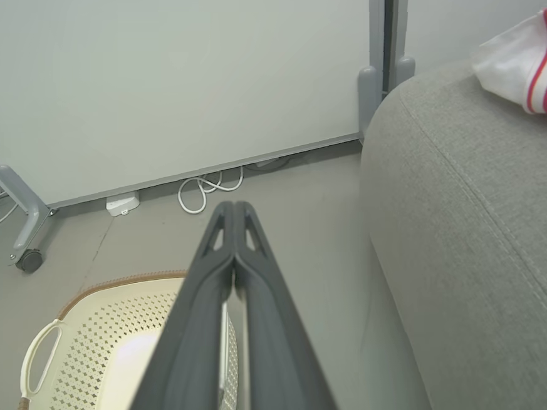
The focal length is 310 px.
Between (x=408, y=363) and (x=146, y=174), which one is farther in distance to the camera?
(x=146, y=174)

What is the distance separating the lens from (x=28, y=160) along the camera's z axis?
0.724 m

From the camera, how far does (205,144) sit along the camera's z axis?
75.8cm

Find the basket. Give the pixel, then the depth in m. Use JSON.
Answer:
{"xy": [88, 353], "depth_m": 0.498}

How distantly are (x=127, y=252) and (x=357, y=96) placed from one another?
0.677 meters

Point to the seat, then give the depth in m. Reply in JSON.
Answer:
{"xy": [495, 191], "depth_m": 0.249}

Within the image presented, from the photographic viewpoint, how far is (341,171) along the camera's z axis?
81.9cm

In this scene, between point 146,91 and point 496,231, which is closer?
point 496,231

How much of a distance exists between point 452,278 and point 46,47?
769 millimetres

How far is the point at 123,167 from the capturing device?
77.6cm

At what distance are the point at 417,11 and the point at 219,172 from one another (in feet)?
1.976

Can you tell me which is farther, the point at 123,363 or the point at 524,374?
the point at 123,363

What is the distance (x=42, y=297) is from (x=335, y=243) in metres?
0.713

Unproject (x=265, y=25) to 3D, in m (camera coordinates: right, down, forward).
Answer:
(-0.016, -0.352, 0.586)

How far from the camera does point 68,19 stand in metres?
0.524

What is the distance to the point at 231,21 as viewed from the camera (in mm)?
572

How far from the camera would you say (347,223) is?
2.288 ft

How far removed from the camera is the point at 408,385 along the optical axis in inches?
18.39

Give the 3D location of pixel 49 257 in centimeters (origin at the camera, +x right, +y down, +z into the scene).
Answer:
(-62.8, 15.0, 78.8)
